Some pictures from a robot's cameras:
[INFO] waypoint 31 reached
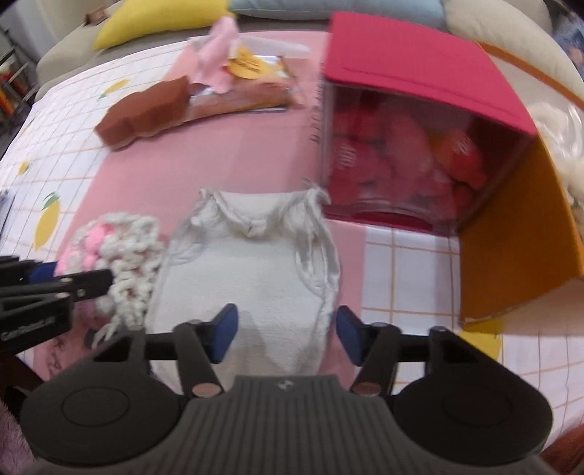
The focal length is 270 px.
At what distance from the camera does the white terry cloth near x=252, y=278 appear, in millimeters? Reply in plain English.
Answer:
About 180mm from the camera.
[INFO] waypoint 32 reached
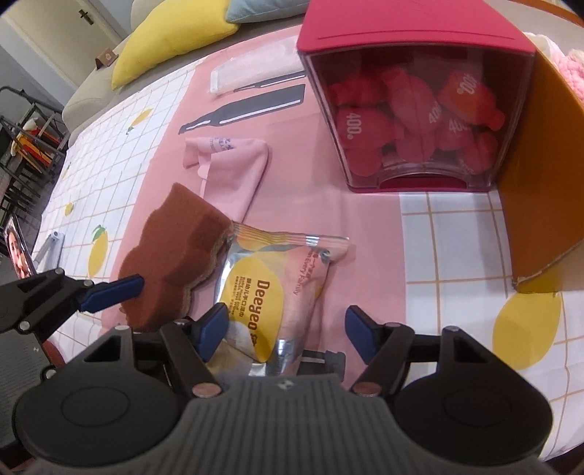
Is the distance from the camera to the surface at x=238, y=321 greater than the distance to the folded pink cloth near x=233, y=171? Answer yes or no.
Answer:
No
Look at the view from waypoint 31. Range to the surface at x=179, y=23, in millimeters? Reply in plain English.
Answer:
That's 397mm.
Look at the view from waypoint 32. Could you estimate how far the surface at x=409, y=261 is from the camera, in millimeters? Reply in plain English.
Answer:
162mm or so.
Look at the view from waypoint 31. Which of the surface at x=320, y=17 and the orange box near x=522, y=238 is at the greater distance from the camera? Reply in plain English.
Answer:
Looks like the surface at x=320, y=17.
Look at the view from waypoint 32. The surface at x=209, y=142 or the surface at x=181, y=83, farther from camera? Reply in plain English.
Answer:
Looks like the surface at x=181, y=83.
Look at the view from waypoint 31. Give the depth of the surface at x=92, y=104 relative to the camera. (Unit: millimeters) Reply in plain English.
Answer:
Depth: 330mm.
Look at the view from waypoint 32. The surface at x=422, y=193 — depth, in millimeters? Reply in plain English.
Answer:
I'd say 176mm.
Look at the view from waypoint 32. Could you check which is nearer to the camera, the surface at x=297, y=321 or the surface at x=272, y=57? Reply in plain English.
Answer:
The surface at x=297, y=321.
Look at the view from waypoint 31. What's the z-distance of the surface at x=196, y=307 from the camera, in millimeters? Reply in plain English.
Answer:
175mm from the camera.
